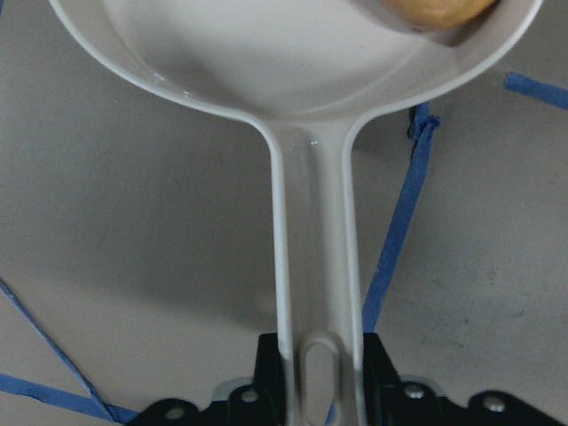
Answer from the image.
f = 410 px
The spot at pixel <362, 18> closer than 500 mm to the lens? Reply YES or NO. YES.
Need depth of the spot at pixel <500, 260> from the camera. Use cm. 22.9 cm.
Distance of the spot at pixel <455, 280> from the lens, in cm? 22.9 cm.
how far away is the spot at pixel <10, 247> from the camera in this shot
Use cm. 22.2 cm.
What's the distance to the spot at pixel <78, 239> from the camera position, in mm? 223 mm.
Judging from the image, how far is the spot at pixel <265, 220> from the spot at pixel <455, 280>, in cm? 11.1 cm.
